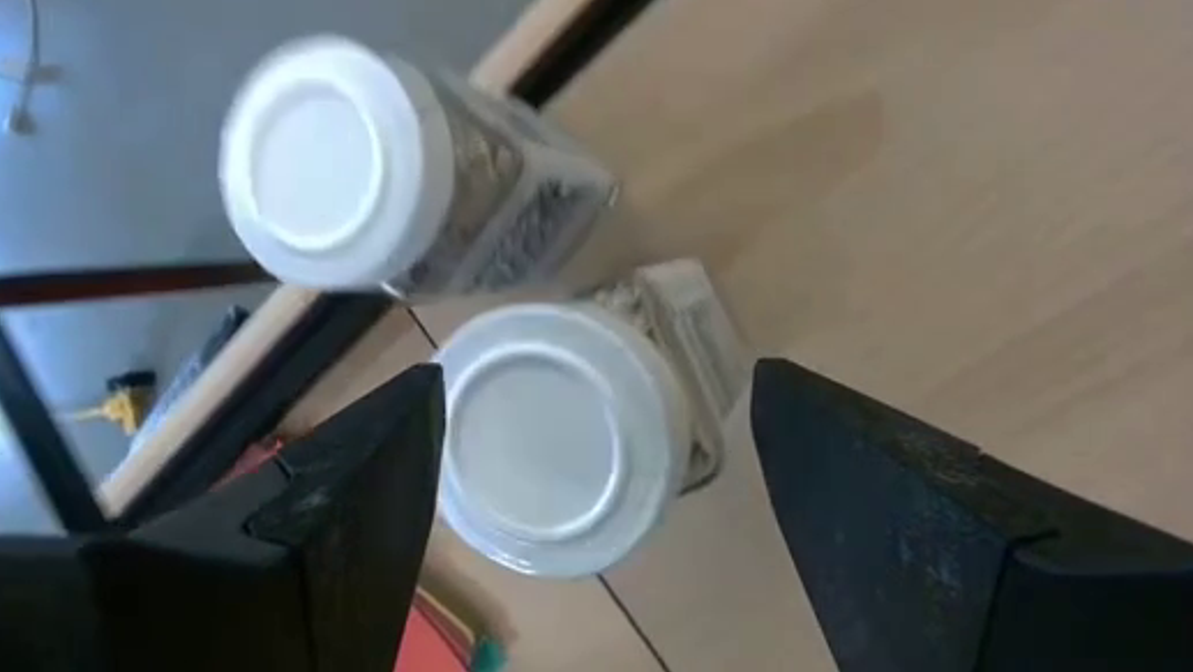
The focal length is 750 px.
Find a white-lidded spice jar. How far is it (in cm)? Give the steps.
Pixel: (596, 384)
Endpoints: (558, 306), (626, 553)
Size in pixels = sqrt((626 - 558)**2 + (553 - 306)**2) = 256 px
True size ~ 3.8 cm
Depth = focal length * true size / size in pixels = 750 * 3.8 / 256 = 11.1 cm
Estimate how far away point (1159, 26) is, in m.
0.170
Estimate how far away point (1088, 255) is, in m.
0.176
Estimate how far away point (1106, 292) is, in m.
0.175
